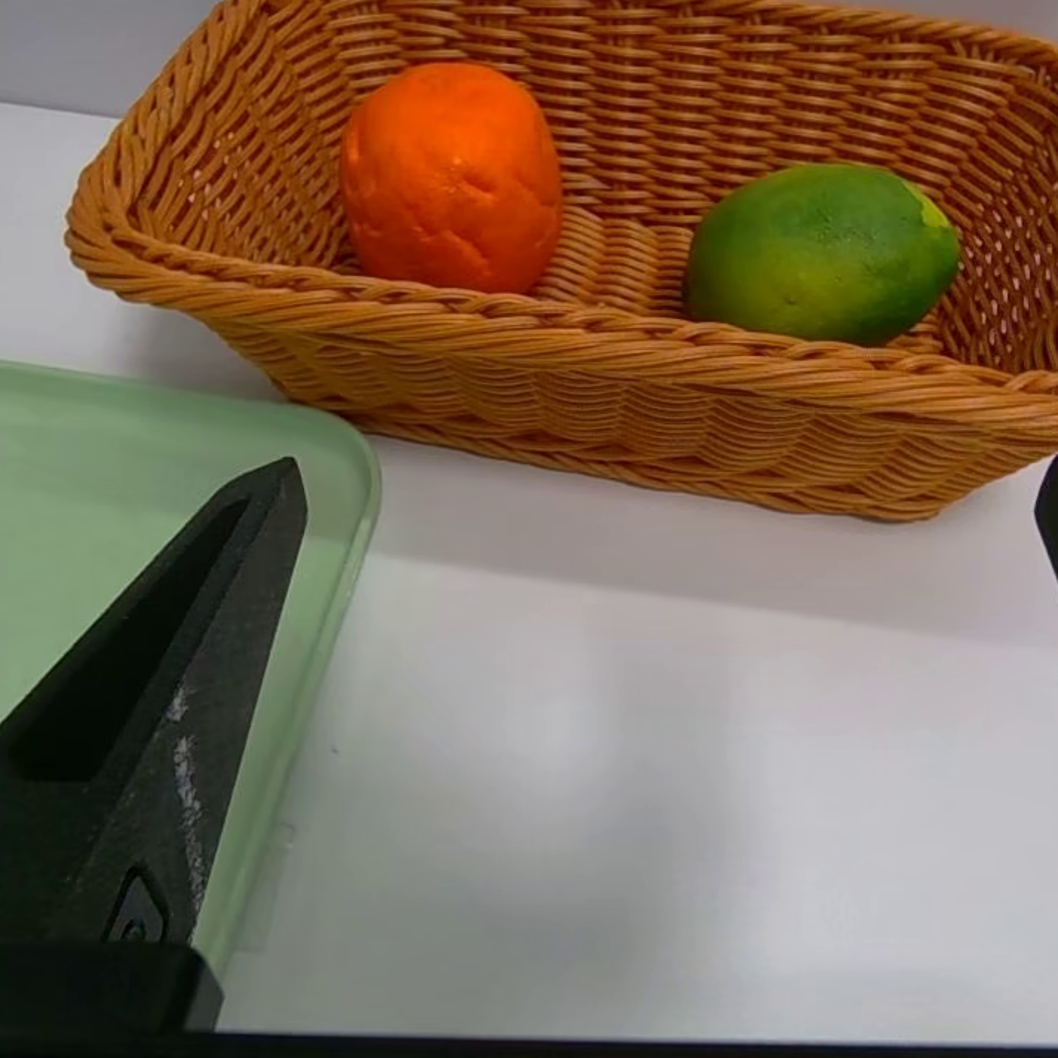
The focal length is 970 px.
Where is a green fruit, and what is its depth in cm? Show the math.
Position in the image: (824, 251)
Edges: (698, 231), (956, 271)
Apparent size = √((956 − 698)² + (271 − 231)²) = 261 px
Actual size ≈ 8.1 cm
Depth = focal length × actual size ÷ apparent size = 970 × 8.1 ÷ 261 = 30.1 cm
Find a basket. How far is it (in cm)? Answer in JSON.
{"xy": [705, 88], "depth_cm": 36.0}
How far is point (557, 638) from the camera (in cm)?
28.8
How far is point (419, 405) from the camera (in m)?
0.299
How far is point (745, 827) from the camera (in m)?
0.255
